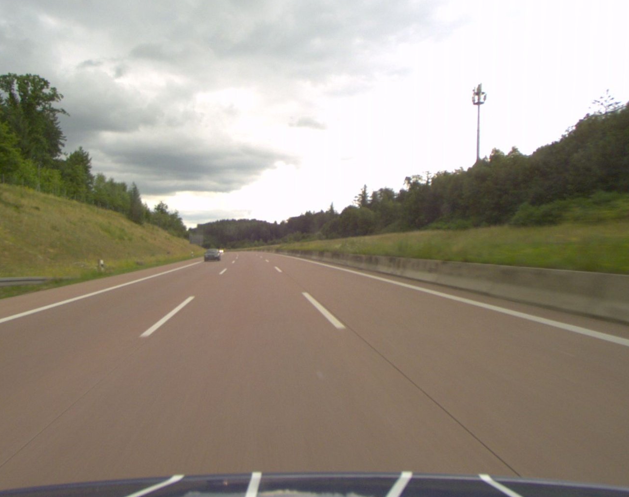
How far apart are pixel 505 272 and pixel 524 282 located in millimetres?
854

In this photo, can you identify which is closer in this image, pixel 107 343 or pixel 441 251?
pixel 107 343

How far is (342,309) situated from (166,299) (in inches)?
242

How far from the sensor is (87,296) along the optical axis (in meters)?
15.0

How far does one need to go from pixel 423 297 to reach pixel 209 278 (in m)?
12.4

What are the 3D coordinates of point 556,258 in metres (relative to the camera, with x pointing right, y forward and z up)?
(5.91, 12.09, -0.27)

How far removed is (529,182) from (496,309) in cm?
6942

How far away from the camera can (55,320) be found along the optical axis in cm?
1005

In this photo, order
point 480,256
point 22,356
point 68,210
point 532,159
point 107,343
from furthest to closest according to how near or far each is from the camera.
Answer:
point 532,159, point 68,210, point 480,256, point 107,343, point 22,356

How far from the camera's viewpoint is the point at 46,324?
31.2 feet

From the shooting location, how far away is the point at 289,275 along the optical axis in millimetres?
23088

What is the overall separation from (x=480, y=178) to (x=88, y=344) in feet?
277

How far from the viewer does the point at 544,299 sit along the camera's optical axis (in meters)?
10.4

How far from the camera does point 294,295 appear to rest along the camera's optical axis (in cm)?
1437

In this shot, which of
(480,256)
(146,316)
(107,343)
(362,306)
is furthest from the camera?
(480,256)

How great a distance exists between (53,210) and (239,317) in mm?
50083

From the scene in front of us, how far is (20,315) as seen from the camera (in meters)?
11.0

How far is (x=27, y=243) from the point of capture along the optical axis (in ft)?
98.8

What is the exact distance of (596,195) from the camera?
50.7m

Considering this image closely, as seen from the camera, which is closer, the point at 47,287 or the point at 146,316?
the point at 146,316

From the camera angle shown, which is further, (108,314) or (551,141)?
(551,141)

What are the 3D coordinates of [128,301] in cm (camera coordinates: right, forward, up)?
(-603, 1347, -170)

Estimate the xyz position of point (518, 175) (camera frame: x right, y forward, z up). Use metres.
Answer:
(31.23, 75.47, 11.55)
